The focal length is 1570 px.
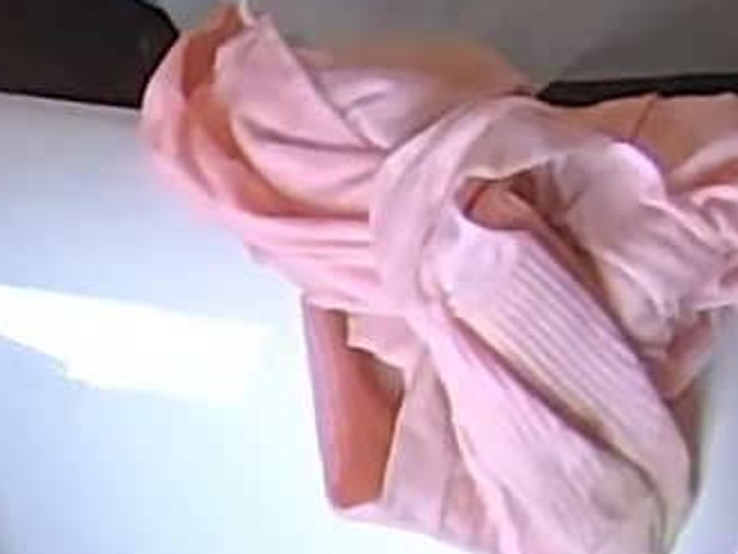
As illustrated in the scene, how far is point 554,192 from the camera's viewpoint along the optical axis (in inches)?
12.09

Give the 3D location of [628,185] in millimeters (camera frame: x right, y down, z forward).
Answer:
(50, -18, 313)

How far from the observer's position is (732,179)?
31.7cm

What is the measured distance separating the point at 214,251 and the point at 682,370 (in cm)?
11.5

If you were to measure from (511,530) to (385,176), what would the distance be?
79 millimetres

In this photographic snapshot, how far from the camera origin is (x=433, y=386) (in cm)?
30.9

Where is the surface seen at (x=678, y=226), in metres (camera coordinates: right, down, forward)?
(0.059, -0.010, 0.311)

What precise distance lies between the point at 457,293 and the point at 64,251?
0.12 meters

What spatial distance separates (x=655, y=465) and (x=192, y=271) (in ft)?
0.40

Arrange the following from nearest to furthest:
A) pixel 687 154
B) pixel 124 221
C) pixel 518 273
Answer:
1. pixel 518 273
2. pixel 687 154
3. pixel 124 221

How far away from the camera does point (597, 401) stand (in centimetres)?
30.9

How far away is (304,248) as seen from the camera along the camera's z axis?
12.15 inches

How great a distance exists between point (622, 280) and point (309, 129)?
0.07 m

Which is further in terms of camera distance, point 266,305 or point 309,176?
point 266,305

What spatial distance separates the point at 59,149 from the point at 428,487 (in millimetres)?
126

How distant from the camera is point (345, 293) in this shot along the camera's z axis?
314 millimetres

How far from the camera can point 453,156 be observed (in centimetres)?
29.2

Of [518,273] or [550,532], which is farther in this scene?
[550,532]

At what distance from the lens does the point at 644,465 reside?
12.92 inches

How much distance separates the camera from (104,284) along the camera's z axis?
0.39 meters

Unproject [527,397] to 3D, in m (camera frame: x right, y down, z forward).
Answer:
(0.029, 0.022, 0.299)

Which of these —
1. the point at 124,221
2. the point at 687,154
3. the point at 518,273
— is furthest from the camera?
the point at 124,221

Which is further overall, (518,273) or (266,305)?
(266,305)
